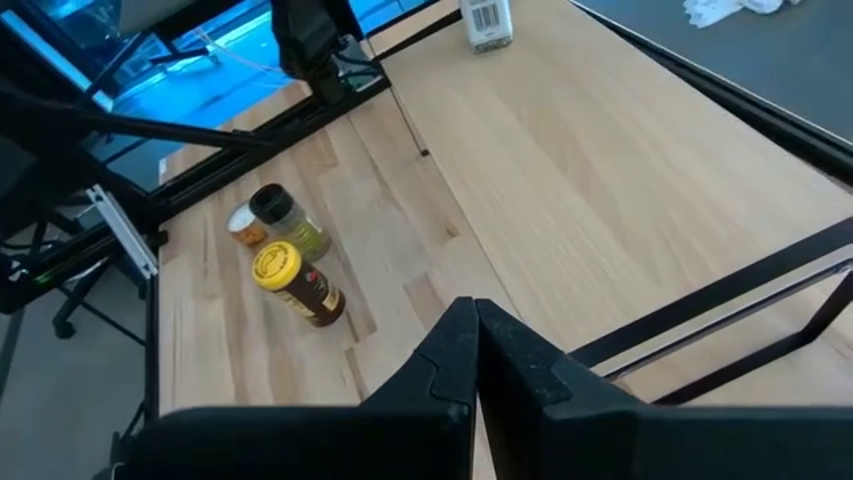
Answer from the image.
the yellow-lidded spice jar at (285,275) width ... 1.7 in
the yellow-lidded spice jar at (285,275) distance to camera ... 16.1 in
